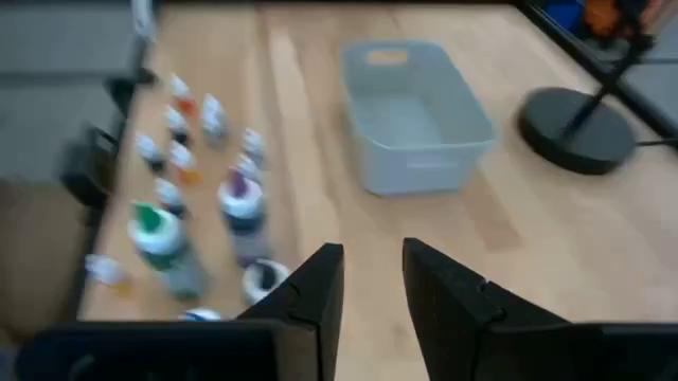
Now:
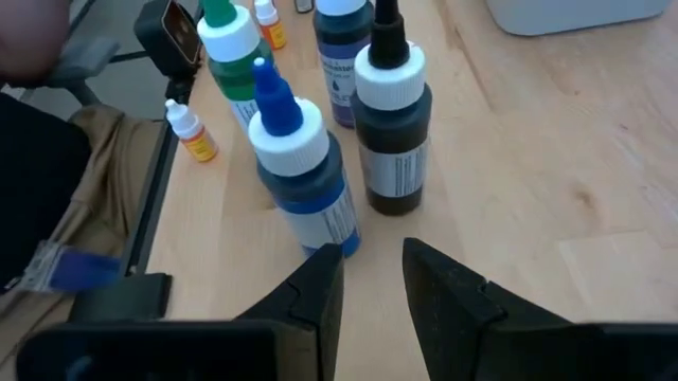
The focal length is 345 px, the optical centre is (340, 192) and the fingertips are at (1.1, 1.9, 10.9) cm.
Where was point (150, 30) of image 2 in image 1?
[75, 174]
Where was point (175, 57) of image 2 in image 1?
[94, 192]
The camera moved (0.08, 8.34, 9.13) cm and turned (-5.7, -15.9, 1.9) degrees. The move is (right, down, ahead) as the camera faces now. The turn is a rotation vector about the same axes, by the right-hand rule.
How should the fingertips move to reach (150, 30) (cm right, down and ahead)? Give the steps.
Match in image 1: (75, 174)
Lens distortion: small
Corrected for the turn = (75, 174) rotated by (5.7, 15.9, -1.9) degrees = (201, 151)
Disparity in y = 151 - 30 = 121 px
Pixels from centre = 151 - 192 = -41 px
Depth = (focal length * move down - pixels from centre * move ahead) / disparity = (345 * 8.34 - (-41) * 9.13) / 121 = (2877.3 - (-374.33)) / 121 = 3251.63 / 121 = 26.9 cm
Right of the camera ~ -15.0 cm
Down from the camera ~ -12.8 cm
Offset = (right, down, depth) - fingertips = (-15.0, -12.8, 26.9) - (1.1, 1.9, 10.9) = (-16.1, -14.7, 16.0) cm
Between the fingers? no
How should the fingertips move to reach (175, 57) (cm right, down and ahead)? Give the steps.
Match in image 1: (94, 192)
Lens distortion: small
Corrected for the turn = (94, 192) rotated by (5.7, 15.9, -1.9) degrees = (216, 165)
Disparity in y = 165 - 57 = 108 px
Pixels from centre = 165 - 192 = -27 px
Depth = (focal length * move down - pixels from centre * move ahead) / disparity = (345 * 8.34 - (-27) * 9.13) / 108 = (2877.3 - (-246.51)) / 108 = 3123.81 / 108 = 28.9 cm
Right of the camera = (x - centre x) * depth / focal length = (175 - 340) * 28.9 / 345 = -13.8 cm
Down from the camera = (y - centre y) * depth / focal length = (57 - 192) * 28.9 / 345 = -11.3 cm
Offset = (right, down, depth) - fingertips = (-13.8, -11.3, 28.9) - (1.1, 1.9, 10.9) = (-14.9, -13.2, 18.0) cm
Between the fingers? no
